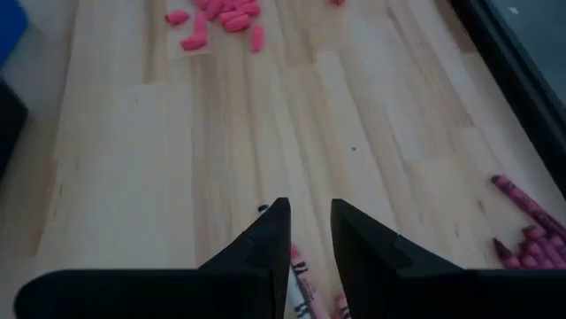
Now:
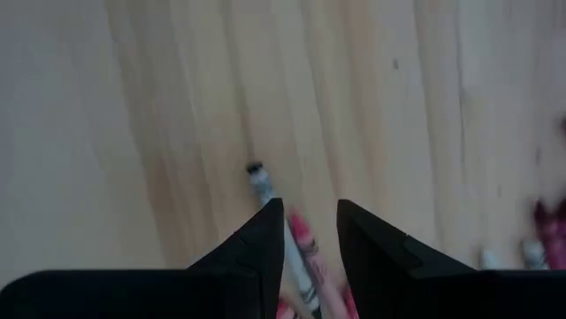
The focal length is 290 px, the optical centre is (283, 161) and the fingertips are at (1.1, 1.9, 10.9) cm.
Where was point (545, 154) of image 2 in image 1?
[485, 202]
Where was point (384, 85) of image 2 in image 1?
[347, 160]
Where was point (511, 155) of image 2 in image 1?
[456, 202]
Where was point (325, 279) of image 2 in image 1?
[313, 295]
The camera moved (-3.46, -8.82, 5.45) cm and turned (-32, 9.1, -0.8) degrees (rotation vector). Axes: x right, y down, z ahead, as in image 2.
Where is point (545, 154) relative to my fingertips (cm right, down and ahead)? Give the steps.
In image 1: (485, 202)
Lens distortion: small
Corrected for the turn = (485, 202) rotated by (32, -9.1, 0.8) degrees = (435, 39)
Shift in y = 39 - 154 = -115 px
Pixels from centre = 39 - 161 = -122 px
Depth = (focal length · move down - pixels from centre · move ahead) / shift = (290 · (-8.82) - (-122) · 5.45) / (-115) = (-2557.8 - (-664.9)) / (-115) = -1892.9 / (-115) = 16.5 cm
Right of the camera ≈ 15.1 cm
Down from the camera ≈ -0.4 cm
From the fingertips = (right, down, depth) - fingertips = (15.1, -0.4, 16.5) - (1.1, 1.9, 10.9) = (14.0, -2.3, 5.6) cm
Is that point where the fingertips would close? no
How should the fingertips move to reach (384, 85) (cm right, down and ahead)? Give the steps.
In image 1: (347, 160)
Lens distortion: small
Corrected for the turn = (347, 160) rotated by (32, -9.1, 0.8) degrees = (307, -19)
Shift in y = -19 - 85 = -104 px
Pixels from centre = -19 - 161 = -180 px
Depth = (focal length · move down - pixels from centre · move ahead) / shift = (290 · (-8.82) - (-180) · 5.45) / (-104) = (-2557.8 - (-981)) / (-104) = -1576.8 / (-104) = 15.2 cm
Right of the camera = (x - centre x) · depth / focal length = (384 - 283) · 15.2 / 290 = 5.3 cm
Down from the camera = (y - centre y) · depth / focal length = (85 - 161) · 15.2 / 290 = -4.0 cm
From the fingertips = (right, down, depth) - fingertips = (5.3, -4.0, 15.2) - (1.1, 1.9, 10.9) = (4.2, -5.9, 4.3) cm
Is that point where the fingertips would close? no
